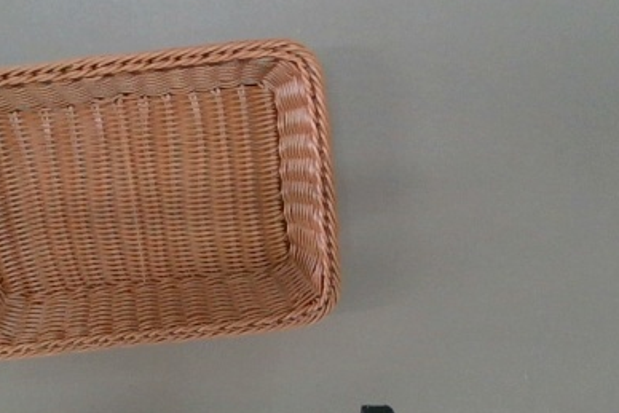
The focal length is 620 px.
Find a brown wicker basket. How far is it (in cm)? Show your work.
Position in the image: (104, 67)
Edges: (104, 57), (135, 342)
Size in the image = √((135 − 104)² + (342 − 57)²) = 287 px
Actual size ≈ 24.1 cm
Distance from the camera = focal length × actual size ÷ size in the image = 620 × 24.1 ÷ 287 = 52.1 cm
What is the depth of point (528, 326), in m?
0.604
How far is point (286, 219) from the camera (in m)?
0.569
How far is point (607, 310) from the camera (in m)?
0.602
